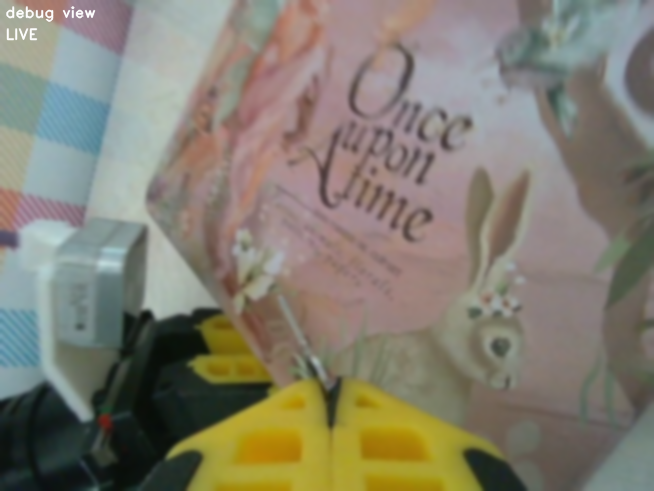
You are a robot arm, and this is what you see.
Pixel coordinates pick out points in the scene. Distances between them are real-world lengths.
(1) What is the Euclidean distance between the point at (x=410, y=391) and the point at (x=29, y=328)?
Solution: approx. 27.9 inches
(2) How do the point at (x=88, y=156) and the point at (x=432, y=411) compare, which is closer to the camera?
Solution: the point at (x=432, y=411)
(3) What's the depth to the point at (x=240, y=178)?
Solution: approx. 7.5 inches
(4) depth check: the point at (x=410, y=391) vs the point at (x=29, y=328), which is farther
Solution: the point at (x=29, y=328)
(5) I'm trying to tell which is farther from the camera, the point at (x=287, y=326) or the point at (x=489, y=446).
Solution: the point at (x=287, y=326)
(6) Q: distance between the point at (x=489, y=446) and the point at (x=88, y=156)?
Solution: approx. 29.6 inches
